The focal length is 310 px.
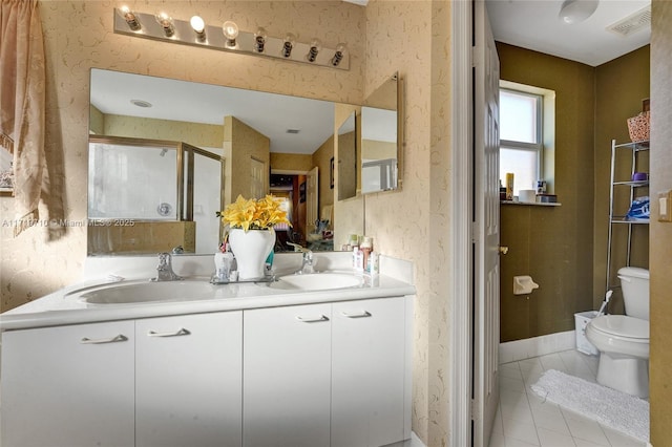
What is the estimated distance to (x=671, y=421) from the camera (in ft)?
3.43

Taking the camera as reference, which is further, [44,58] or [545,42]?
[545,42]

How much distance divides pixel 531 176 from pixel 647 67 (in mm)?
1092

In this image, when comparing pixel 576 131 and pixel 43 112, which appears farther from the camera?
pixel 576 131

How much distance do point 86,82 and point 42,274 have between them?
96 cm

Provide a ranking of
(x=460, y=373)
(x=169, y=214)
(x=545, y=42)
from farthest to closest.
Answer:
(x=545, y=42)
(x=169, y=214)
(x=460, y=373)

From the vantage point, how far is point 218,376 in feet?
3.87

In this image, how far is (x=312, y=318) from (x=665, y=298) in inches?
49.7

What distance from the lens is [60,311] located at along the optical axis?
103 centimetres

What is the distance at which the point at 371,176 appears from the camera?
1867 mm

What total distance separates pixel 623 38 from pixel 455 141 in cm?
216

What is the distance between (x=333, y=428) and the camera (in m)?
1.33

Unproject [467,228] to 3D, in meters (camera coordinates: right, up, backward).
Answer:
(0.56, -0.02, -1.30)

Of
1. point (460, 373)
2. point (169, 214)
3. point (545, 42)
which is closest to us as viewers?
point (460, 373)

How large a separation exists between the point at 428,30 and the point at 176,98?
131 cm

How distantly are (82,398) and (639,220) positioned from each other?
11.1ft

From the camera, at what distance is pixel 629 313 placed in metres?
2.26

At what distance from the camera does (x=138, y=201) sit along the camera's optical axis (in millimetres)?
1586

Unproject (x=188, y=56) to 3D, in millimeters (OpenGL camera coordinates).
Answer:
(-810, 919, -1693)

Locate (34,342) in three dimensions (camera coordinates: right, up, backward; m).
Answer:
(-0.98, -0.39, -1.00)

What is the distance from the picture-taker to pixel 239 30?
1763 mm

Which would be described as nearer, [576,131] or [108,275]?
[108,275]

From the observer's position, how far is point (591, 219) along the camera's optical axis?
8.86 feet
